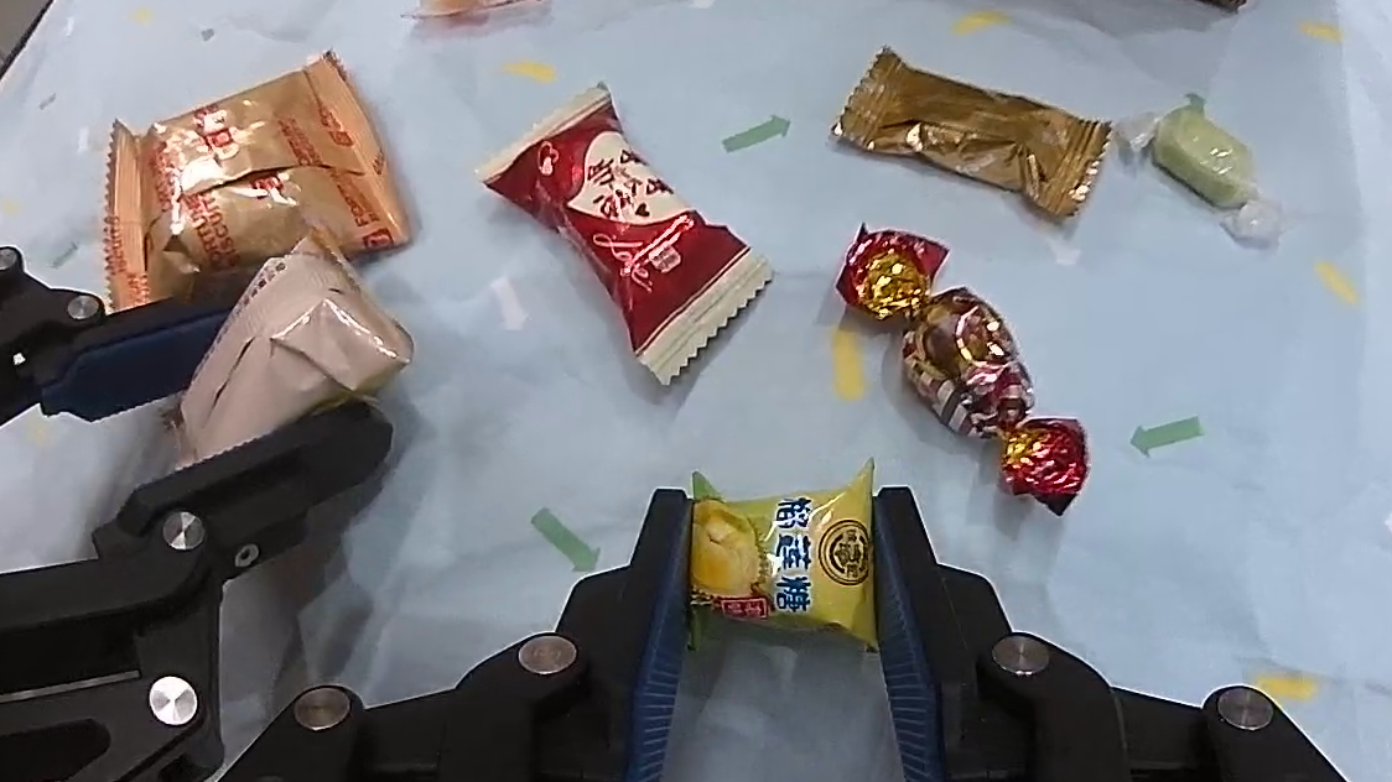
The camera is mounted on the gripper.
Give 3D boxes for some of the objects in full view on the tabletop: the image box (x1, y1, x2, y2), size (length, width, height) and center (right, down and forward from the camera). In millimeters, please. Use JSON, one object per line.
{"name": "brown twist-wrapped candy", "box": [837, 228, 1090, 513], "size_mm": [62, 21, 18], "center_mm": [48, -4, 133]}
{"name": "red candy packet", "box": [478, 85, 770, 384], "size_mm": [62, 33, 17], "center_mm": [-15, -35, 152]}

